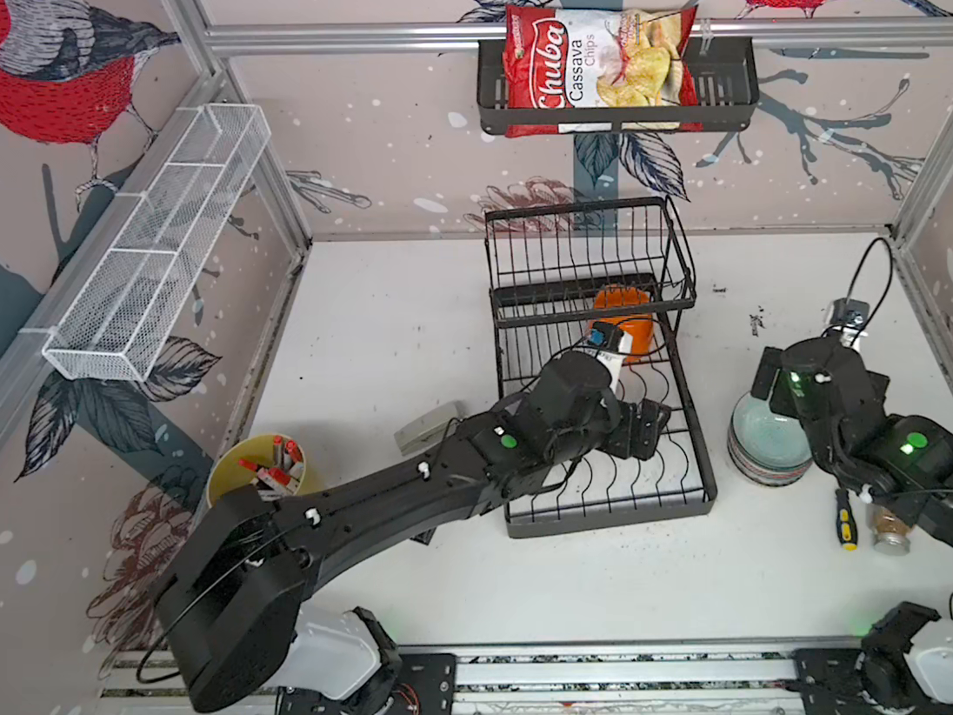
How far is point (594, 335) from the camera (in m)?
0.70
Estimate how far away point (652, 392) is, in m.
0.99
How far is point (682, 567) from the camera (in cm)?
84.0
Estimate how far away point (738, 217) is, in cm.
126.1
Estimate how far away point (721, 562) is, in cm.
84.8
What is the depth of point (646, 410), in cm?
71.4
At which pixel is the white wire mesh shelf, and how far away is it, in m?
(203, 156), 0.910 m
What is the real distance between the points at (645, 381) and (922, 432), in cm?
48.6
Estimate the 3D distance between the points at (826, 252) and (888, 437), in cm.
70.9
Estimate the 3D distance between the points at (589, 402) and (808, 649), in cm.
45.2
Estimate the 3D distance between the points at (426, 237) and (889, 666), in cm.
100.7
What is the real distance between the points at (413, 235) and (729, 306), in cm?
62.8
